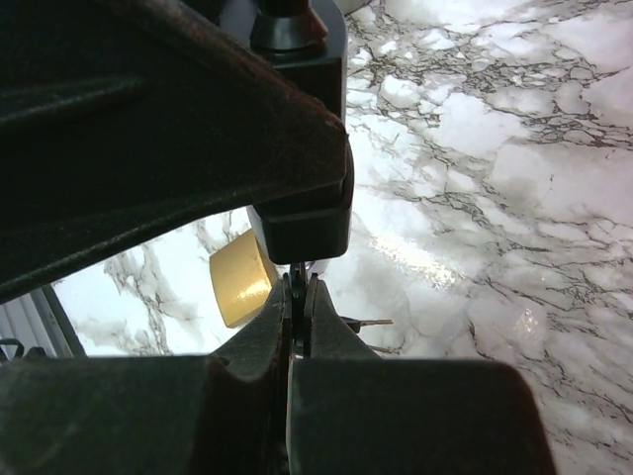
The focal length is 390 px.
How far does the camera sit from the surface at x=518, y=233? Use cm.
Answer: around 22.8 cm
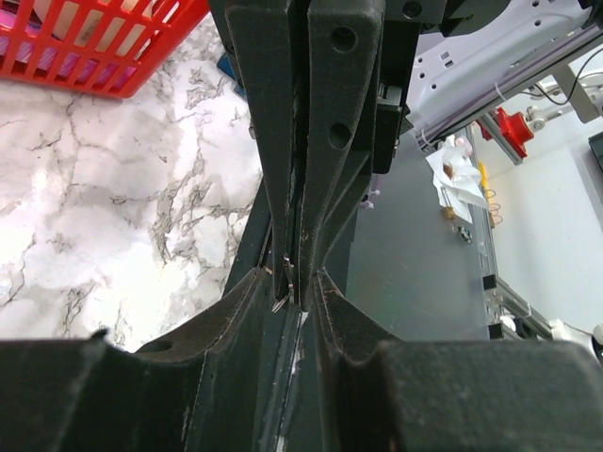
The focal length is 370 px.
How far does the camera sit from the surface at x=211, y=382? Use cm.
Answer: around 6.7 cm
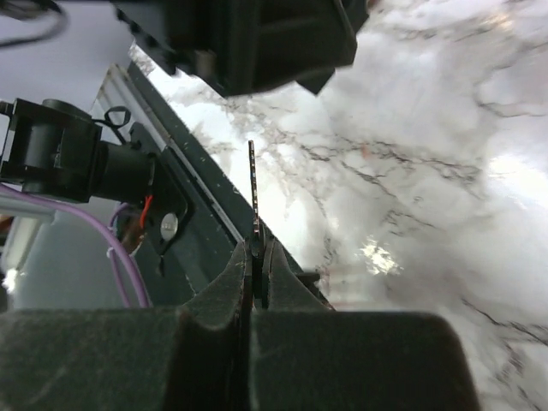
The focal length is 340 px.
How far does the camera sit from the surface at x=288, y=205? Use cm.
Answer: around 26.0 cm
